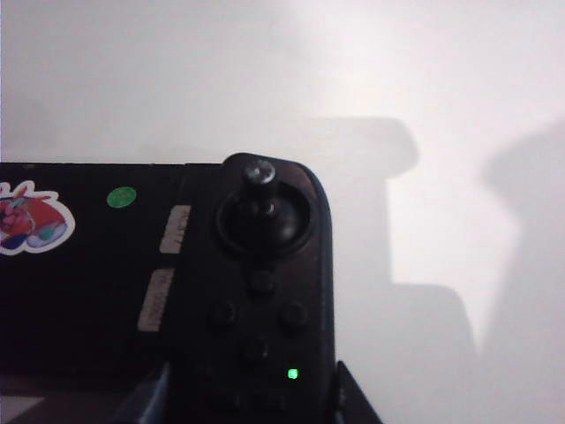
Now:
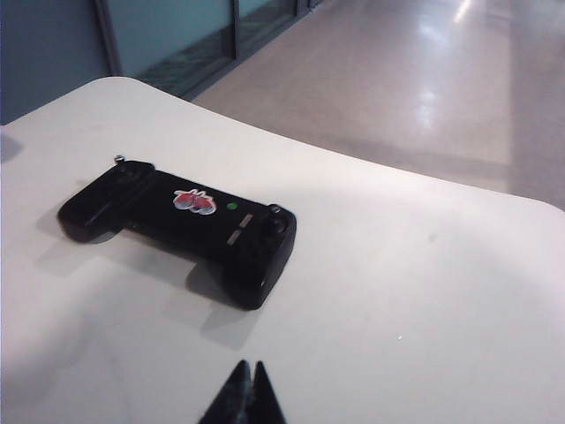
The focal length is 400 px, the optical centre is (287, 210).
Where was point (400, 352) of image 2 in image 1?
out of view
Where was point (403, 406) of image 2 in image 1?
out of view
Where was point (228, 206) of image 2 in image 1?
[110, 201]
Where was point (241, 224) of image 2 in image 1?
[166, 247]
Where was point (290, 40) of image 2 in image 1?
out of view
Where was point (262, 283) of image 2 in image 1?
out of view
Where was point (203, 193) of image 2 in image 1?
[29, 185]
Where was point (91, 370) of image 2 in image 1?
out of view
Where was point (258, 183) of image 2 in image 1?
[172, 107]
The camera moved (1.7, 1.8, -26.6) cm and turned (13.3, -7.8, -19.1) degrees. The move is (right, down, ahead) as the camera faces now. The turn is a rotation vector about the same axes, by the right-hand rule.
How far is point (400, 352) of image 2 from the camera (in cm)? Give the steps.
In image 1: out of view, so can't triangulate
Depth by eye ≈ 33.7 cm
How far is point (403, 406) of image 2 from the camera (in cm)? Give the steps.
In image 1: out of view, so can't triangulate
Depth by eye ≈ 30.5 cm
